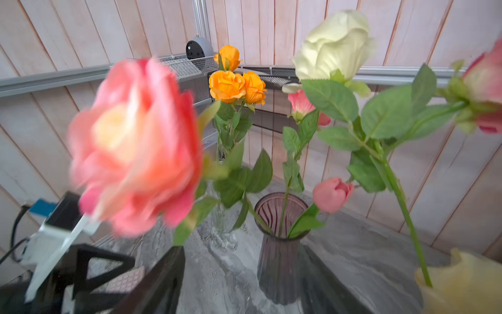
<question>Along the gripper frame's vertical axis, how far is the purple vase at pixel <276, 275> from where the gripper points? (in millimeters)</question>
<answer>You'd move 262mm down.</answer>
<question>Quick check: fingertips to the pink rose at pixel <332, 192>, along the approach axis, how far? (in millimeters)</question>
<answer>Roughly 99mm.</answer>
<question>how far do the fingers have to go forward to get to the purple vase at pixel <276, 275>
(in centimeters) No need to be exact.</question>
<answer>15cm along the approach axis.</answer>
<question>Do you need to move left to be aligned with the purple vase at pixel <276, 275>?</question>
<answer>No</answer>
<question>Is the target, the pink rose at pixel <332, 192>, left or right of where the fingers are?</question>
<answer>Going by the photo, right.</answer>
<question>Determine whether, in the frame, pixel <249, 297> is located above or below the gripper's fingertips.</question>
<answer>In the frame, pixel <249, 297> is below the gripper's fingertips.</answer>
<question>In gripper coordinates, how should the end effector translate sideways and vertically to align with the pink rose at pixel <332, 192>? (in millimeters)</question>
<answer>Move the gripper 102mm right and 37mm down.</answer>
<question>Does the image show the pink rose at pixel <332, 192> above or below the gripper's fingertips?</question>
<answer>In the image, the pink rose at pixel <332, 192> is above the gripper's fingertips.</answer>
